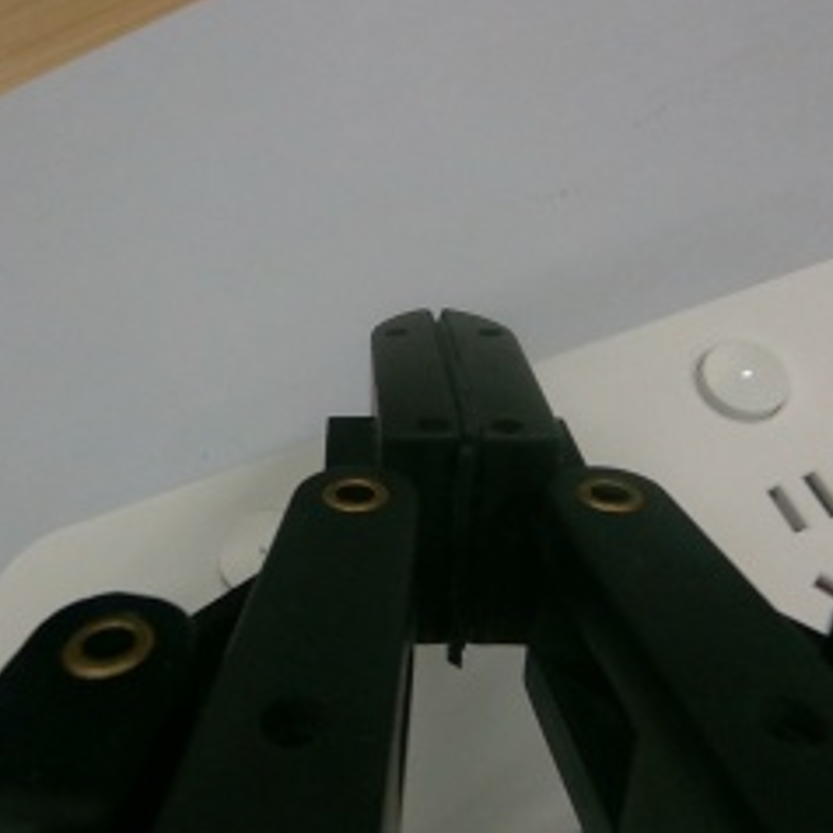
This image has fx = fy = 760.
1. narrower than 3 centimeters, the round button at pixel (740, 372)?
yep
